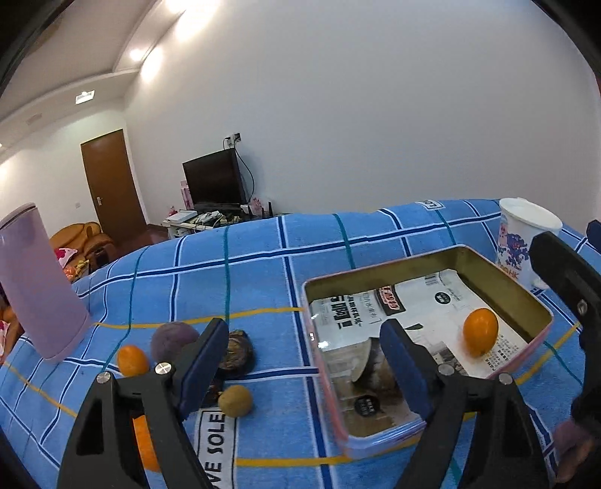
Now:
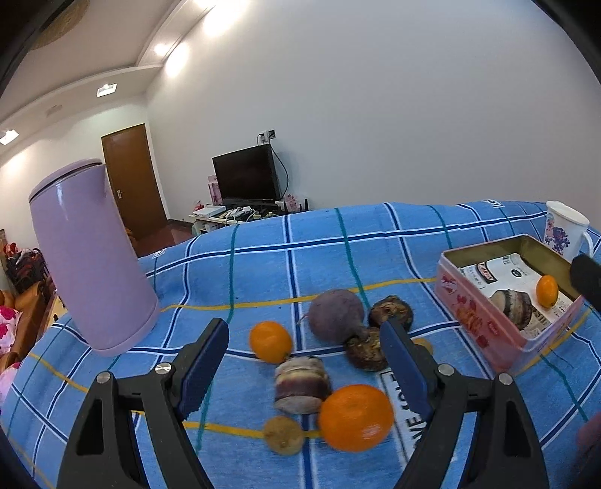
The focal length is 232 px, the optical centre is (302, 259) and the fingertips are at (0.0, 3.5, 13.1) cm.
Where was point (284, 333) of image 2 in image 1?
[142, 357]
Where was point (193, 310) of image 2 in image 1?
[105, 328]
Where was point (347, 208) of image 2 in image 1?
[238, 226]
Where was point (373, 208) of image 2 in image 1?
[262, 223]
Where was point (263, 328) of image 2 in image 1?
[127, 350]
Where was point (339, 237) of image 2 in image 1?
[220, 260]
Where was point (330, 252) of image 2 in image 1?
[211, 276]
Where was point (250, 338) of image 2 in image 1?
[117, 357]
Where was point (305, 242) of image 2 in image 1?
[190, 265]
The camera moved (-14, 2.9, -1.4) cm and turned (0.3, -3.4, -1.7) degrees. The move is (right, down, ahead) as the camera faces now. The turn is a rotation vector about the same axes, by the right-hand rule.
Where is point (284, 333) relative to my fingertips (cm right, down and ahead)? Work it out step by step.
Match in image 1: (142, 357)
Lens distortion: too large to triangulate
Depth by eye ≈ 19.4 cm
Right of the camera ≈ -1.6 cm
Down from the camera ≈ 6.4 cm
From the fingertips = (right, down, depth) - fingertips = (-1.6, 6.4, 19.4) - (0.0, 3.5, 13.1) = (-1.6, 2.9, 6.3) cm
Is that point where the fingertips would close? no
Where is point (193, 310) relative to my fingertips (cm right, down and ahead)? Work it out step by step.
Match in image 1: (105, 328)
Lens distortion: too large to triangulate
Depth by eye ≈ 26.6 cm
Right of the camera ≈ -13.9 cm
Down from the camera ≈ 6.5 cm
From the fingertips = (right, down, depth) - fingertips = (-13.9, 6.5, 26.6) - (0.0, 3.5, 13.1) = (-13.9, 3.0, 13.5) cm
Is that point where the fingertips would close? no
